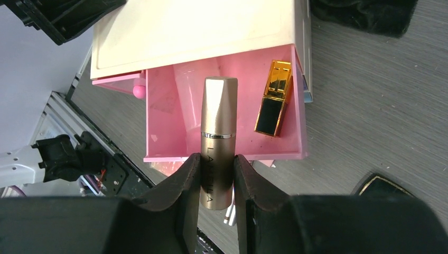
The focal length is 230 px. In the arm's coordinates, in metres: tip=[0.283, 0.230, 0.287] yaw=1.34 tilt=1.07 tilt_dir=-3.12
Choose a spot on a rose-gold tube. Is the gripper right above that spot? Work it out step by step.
Rose-gold tube: pixel (218, 121)
Spot straight below the gripper: (285, 159)
Offset right in the picture ≈ 0.013 m (measured in the arm's xy plane; from this camera angle, the point appears left of the landing spot)
Offset up in the picture ≈ 0.018 m
Picture right, in the arm's axes = (cos(yaw), sin(yaw)) = (cos(1.34), sin(1.34)) = (0.229, 0.973)
Picture up, in the arm's axes = (-sin(yaw), cos(yaw)) = (-0.973, 0.229)
Move = offset right × picture right + offset up × picture up = 0.013 × (0.229, 0.973) + 0.018 × (-0.973, 0.229) = (-0.015, 0.017) m
Target = tip + move = (0.283, 0.230) + (-0.015, 0.017) = (0.268, 0.247) m
Distance to move = √((-0.015)² + 0.017²) = 0.023 m
Lined up (within 0.02 m)? 0.023 ≥ 0.02, so no
